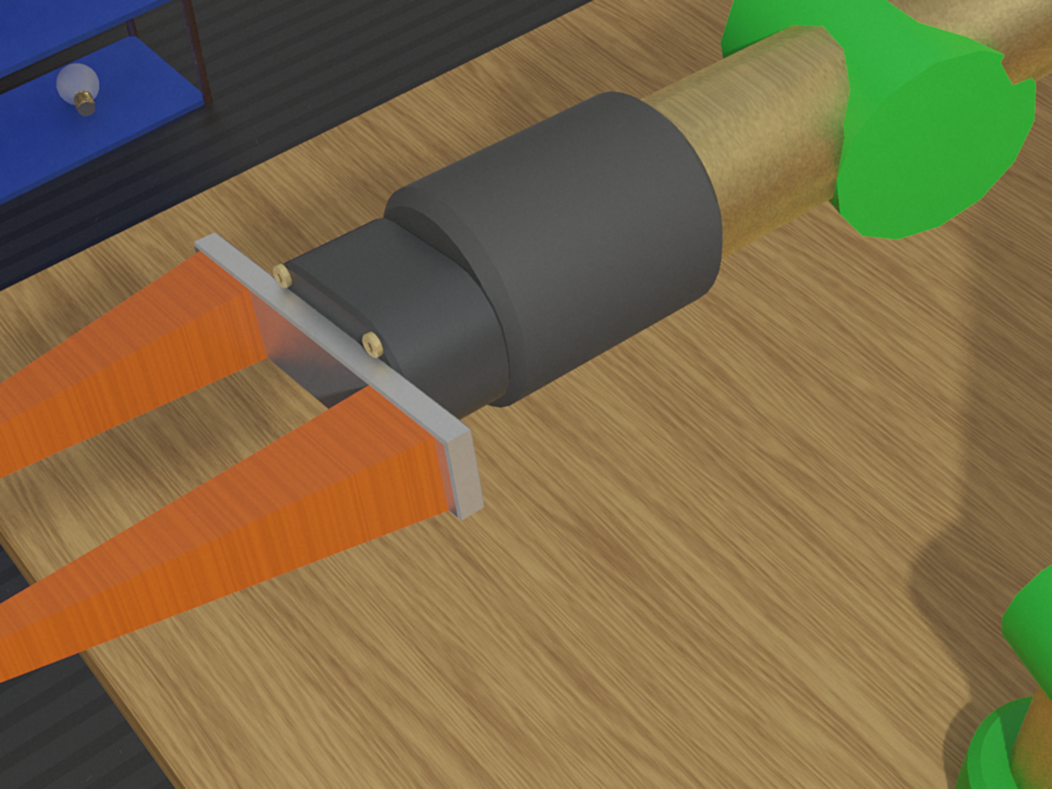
Which of the surface at column 875, row 498 and the surface at column 870, row 99 is the camera farther from?
(A) the surface at column 870, row 99
(B) the surface at column 875, row 498
Answer: (B) the surface at column 875, row 498
Which of the surface at column 970, row 292 and the surface at column 502, row 682 is the camera farther from?
(A) the surface at column 502, row 682
(B) the surface at column 970, row 292
Answer: (B) the surface at column 970, row 292
Which of the surface at column 558, row 352 and the surface at column 647, row 79 is the camera farther from?
(A) the surface at column 647, row 79
(B) the surface at column 558, row 352
Answer: (A) the surface at column 647, row 79
What's the 3D distance the surface at column 970, row 292 to the surface at column 875, row 498?
(A) 14.5 centimeters
(B) 31.6 centimeters
Answer: (A) 14.5 centimeters
Tell me the distance between the camera and the surface at column 500, row 526.
(A) 106.9 centimeters
(B) 163.4 centimeters
(C) 249.9 centimeters
(D) 69.9 centimeters
Answer: (D) 69.9 centimeters
The surface at column 647, row 79 is how far from the surface at column 502, row 682?
(A) 40.6 centimeters
(B) 28.4 centimeters
(C) 19.9 centimeters
(D) 13.9 centimeters
Answer: (A) 40.6 centimeters
What's the straight distance from the surface at column 500, row 526 over to the surface at column 870, row 99?
(A) 21.7 centimeters
(B) 38.0 centimeters
Answer: (B) 38.0 centimeters
